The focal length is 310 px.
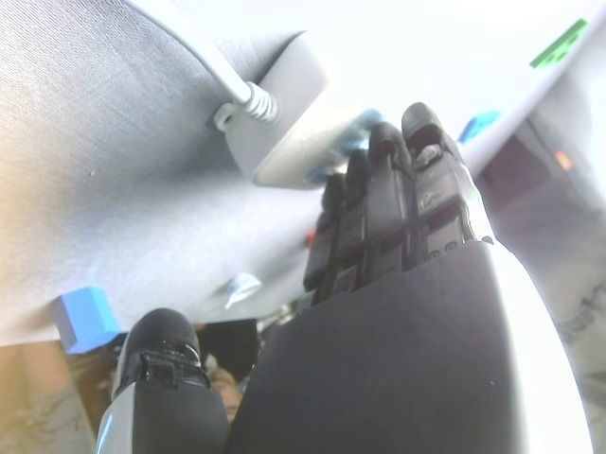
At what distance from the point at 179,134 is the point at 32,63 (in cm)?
5.8

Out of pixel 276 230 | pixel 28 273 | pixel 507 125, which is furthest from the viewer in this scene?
pixel 507 125

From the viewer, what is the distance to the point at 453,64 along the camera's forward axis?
0.229 meters

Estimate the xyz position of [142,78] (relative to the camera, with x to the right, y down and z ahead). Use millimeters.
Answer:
(-65, -59, 111)

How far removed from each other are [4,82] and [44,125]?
1.9 centimetres

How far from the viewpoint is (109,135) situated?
12.3 centimetres

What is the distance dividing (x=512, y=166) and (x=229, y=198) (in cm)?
66.5

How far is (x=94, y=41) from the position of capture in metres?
0.092

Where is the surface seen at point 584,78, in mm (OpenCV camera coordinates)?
(358, -224, 418)

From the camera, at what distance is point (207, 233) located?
244mm

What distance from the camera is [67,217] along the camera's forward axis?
0.148 meters

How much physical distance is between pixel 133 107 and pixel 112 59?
2.1cm

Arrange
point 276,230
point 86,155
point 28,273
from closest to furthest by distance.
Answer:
point 86,155 → point 28,273 → point 276,230

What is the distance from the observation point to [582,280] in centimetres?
64.5

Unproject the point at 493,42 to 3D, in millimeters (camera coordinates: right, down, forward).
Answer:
(129, -152, 234)

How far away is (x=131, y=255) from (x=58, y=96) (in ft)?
0.430

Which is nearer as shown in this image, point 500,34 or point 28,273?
point 28,273

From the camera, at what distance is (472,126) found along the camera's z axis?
383 millimetres

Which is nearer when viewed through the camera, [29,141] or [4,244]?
[29,141]

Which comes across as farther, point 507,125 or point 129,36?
point 507,125

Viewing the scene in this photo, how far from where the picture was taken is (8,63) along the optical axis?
0.084 metres

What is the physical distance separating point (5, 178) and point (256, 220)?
0.173 meters

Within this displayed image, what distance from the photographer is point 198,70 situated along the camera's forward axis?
0.394 ft
